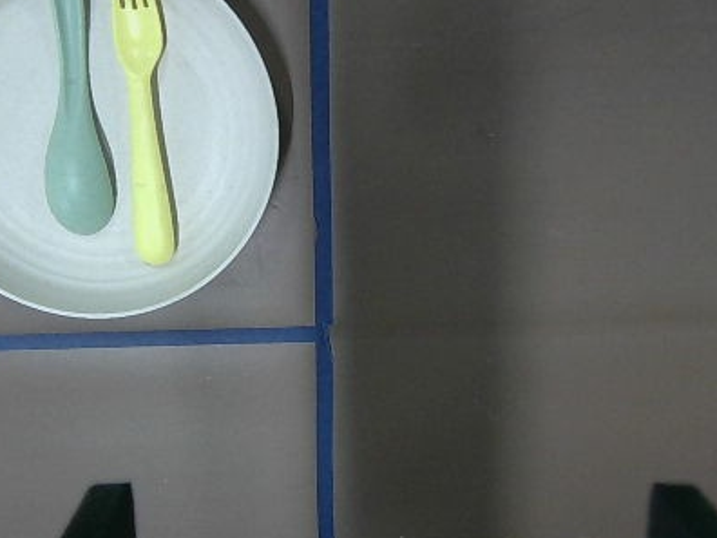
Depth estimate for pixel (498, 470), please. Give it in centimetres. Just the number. 53.5
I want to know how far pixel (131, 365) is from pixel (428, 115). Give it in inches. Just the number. 8.9
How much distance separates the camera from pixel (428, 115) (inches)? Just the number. 17.8
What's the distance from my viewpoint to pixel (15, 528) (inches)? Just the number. 20.8
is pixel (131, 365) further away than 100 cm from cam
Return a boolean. false
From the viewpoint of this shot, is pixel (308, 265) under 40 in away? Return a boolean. true
